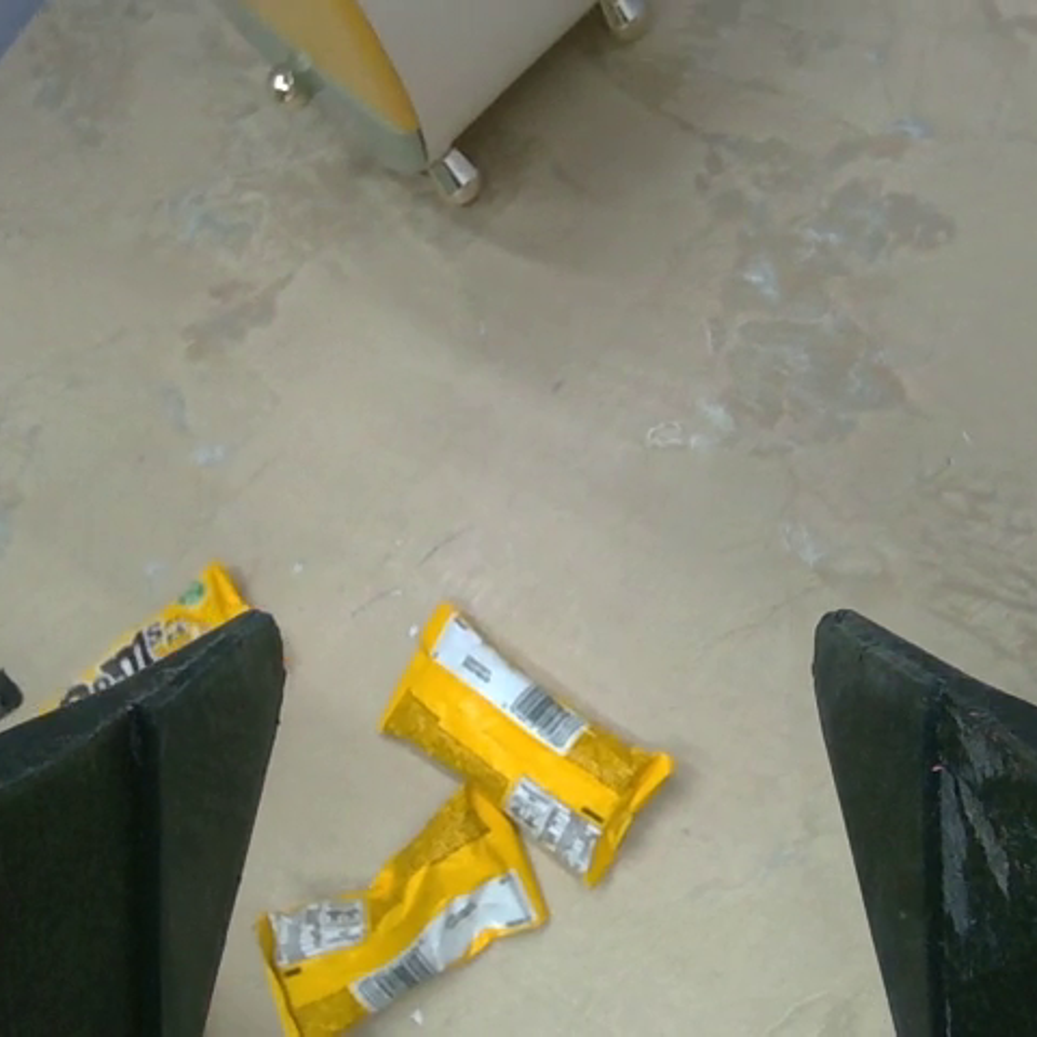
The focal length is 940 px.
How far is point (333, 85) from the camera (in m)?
0.423
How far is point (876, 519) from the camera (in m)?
0.404
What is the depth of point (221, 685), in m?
0.121
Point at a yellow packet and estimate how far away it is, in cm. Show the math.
Location: (353, 949)
Opposite edges: (270, 981), (521, 846)
Apparent span = sqrt((521 - 270)**2 + (981 - 846)**2) = 285 px
Physical span ~ 11.5 cm
Depth = focal length * physical span / apparent span = 940 * 11.5 / 285 = 37.9 cm
